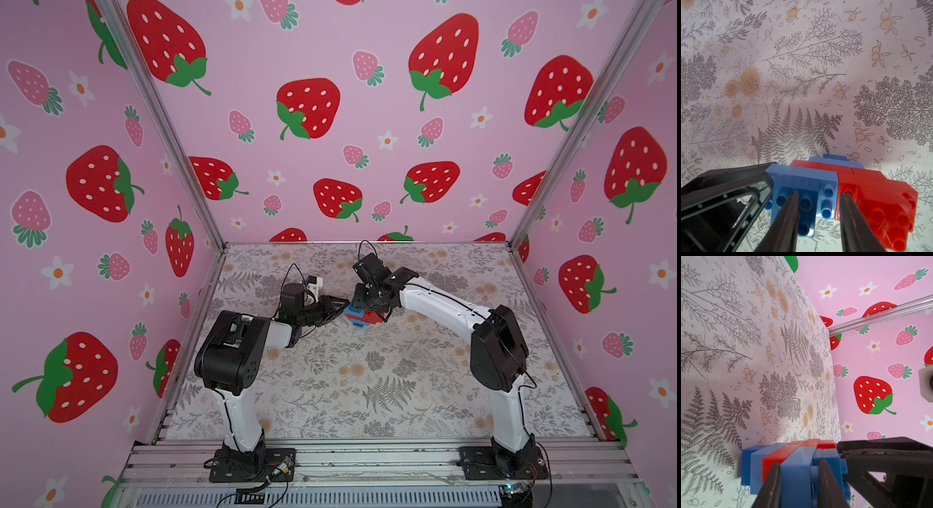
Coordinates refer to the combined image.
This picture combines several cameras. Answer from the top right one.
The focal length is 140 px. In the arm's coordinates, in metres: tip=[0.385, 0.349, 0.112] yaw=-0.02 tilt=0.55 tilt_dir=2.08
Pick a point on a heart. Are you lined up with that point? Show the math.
Heart: at (876, 196)
Spot straight below the gripper: (829, 198)
Error right in the picture: about 0.033 m
Error up in the picture: about 0.003 m
Picture right, in the arm's axes = (cos(yaw), sin(yaw)) = (cos(-0.02), sin(-0.02)) = (1.000, -0.020)
Picture up, in the arm's axes = (-sin(yaw), cos(yaw)) = (0.020, 1.000)
Move = error right * picture right + error up * picture up = 0.033 * (1.000, -0.020) + 0.003 * (0.020, 1.000) = (0.033, 0.002) m
Target = tip + move = (0.385, 0.349) + (0.033, 0.002) = (0.418, 0.351) m
Length of the move = sqrt(0.033^2 + 0.002^2) = 0.033 m
Lined up (within 0.02 m)? 0.033 >= 0.02, so no
